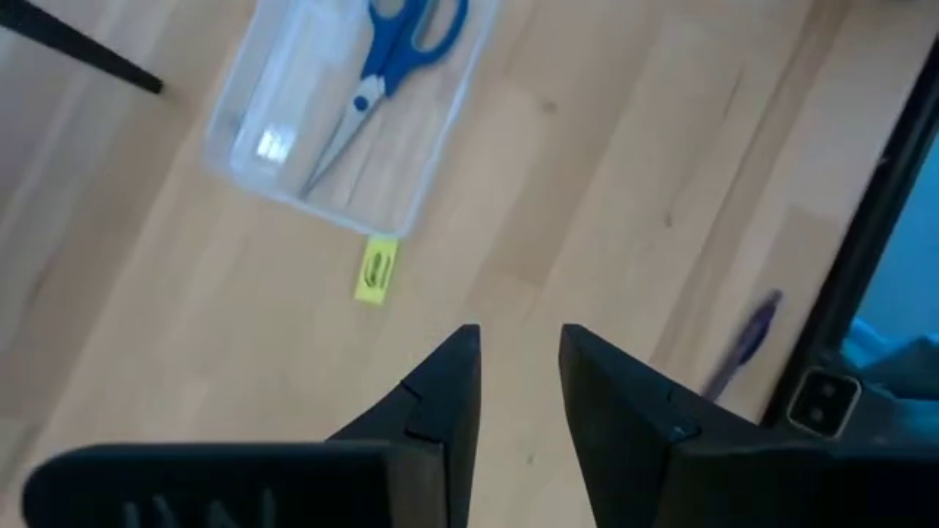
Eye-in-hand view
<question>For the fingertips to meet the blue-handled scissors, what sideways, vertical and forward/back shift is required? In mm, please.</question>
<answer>67 to the left, 82 up and 277 forward</answer>
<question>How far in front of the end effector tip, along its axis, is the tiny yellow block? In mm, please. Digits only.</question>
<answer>224</answer>
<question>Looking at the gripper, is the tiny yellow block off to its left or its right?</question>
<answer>left</answer>
